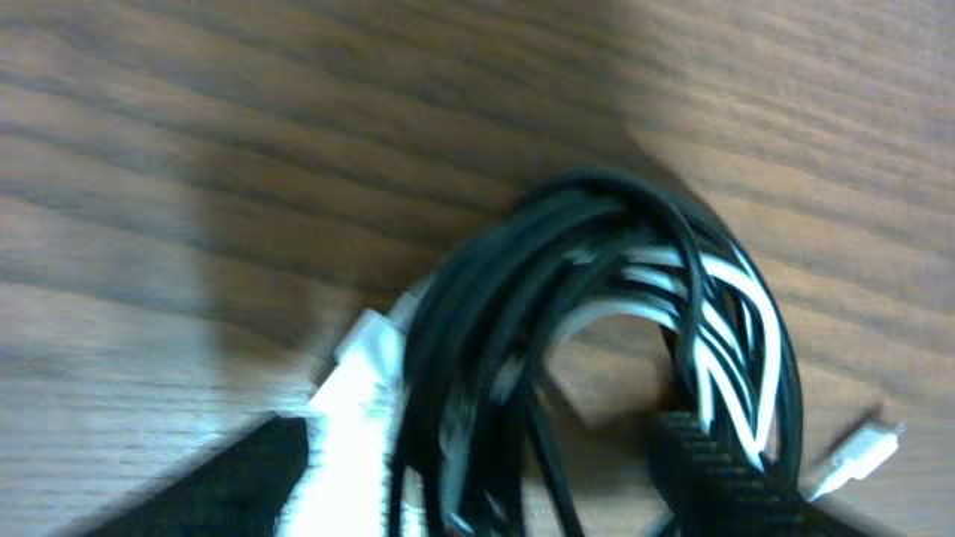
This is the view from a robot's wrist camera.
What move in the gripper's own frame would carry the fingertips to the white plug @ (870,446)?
Getting the fingertips onto the white plug @ (870,446) requires moving 137mm right, 58mm down and 53mm forward.

